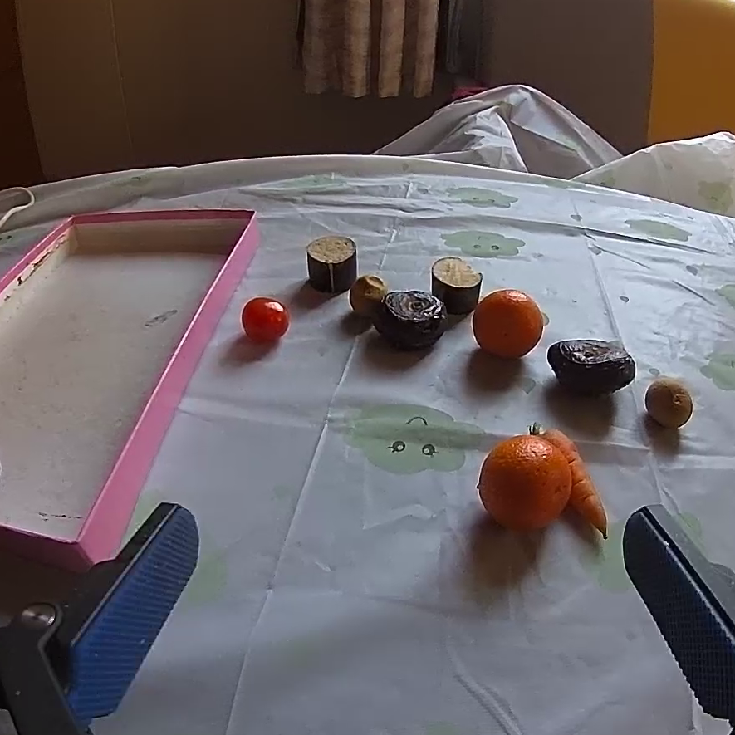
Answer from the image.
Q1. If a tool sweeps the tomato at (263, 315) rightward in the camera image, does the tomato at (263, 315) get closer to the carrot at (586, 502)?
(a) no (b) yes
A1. (b) yes

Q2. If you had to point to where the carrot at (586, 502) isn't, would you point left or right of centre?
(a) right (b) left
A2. (b) left

